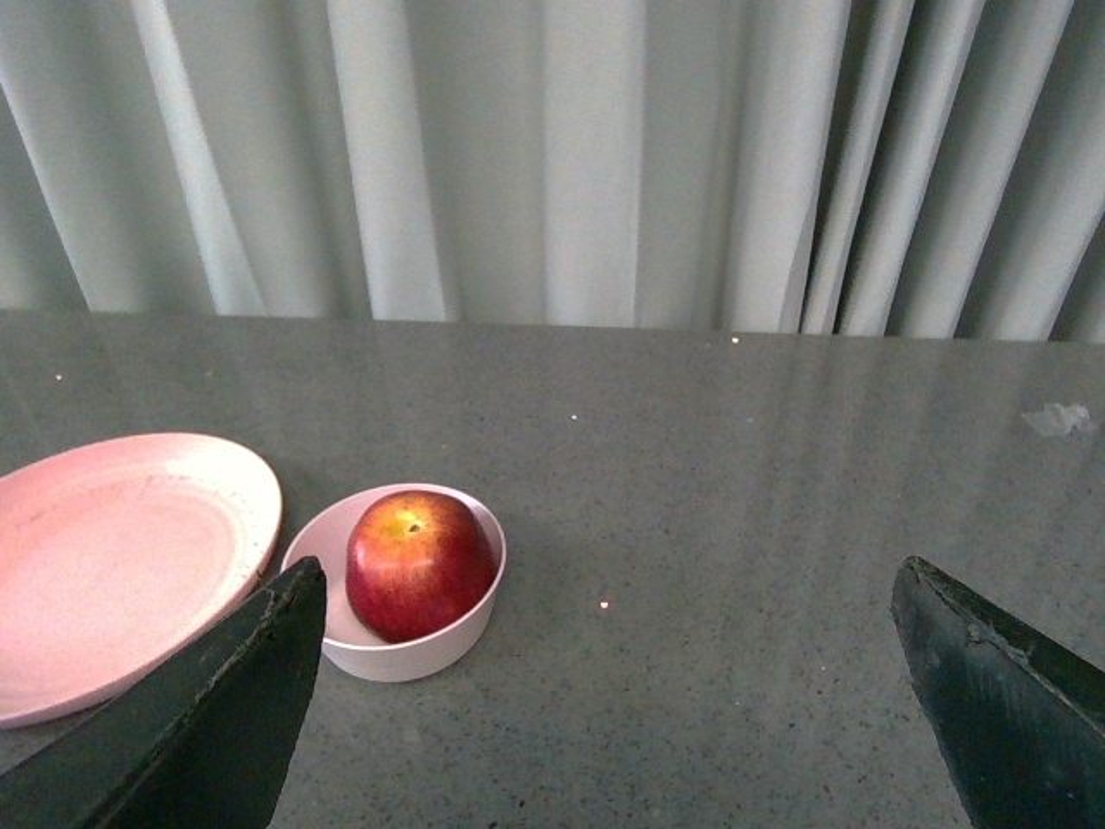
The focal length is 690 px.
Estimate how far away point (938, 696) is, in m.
0.090
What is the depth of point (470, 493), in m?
0.488
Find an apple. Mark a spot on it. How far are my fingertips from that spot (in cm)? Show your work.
Where the fingertips would meet: at (606, 577), depth ≈ 10.0 cm
Apple: at (420, 560), depth ≈ 34.1 cm
Forward = object depth - fingertip depth = 34.1 - 10.0 = 24.1 cm
Right of the fingertips ≈ -7.4 cm
Down from the fingertips ≈ 4.6 cm
Distance = sqrt(forward^2 + right^2 + down^2) = sqrt(24.1^2 + (-7.4)^2 + 4.6^2) = 25.6 cm
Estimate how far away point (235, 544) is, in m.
0.437
